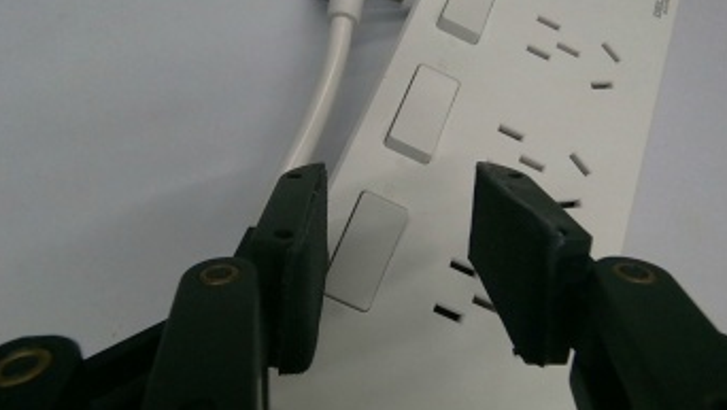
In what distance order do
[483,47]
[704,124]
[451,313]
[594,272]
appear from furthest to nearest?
[704,124] > [483,47] > [451,313] > [594,272]

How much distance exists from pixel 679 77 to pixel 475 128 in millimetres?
110

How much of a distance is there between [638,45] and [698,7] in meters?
0.07

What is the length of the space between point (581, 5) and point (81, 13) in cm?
16.5

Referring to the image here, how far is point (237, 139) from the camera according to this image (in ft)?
0.49

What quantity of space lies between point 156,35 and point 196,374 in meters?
0.13

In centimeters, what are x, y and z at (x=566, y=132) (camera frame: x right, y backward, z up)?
(6.1, -13.8, 2.2)

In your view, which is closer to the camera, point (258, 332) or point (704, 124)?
point (258, 332)

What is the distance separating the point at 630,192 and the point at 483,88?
54mm

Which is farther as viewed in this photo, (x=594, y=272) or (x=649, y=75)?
(x=649, y=75)

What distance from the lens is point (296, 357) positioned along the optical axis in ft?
0.25

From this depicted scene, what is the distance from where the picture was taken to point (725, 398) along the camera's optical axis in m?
0.04

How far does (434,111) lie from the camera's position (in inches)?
5.18

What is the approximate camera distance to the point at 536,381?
0.386 feet

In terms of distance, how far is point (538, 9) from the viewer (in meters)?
0.15

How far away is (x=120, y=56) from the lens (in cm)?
14.9

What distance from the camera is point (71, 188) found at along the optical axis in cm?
13.7

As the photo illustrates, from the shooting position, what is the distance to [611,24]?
0.494 feet

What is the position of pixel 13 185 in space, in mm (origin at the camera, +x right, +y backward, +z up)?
(-102, -135, 6)

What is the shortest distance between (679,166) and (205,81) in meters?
0.17

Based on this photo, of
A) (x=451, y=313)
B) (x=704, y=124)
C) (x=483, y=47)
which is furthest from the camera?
(x=704, y=124)

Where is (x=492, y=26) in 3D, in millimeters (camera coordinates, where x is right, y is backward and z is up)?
(40, -143, 56)

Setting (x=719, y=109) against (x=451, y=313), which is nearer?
(x=451, y=313)
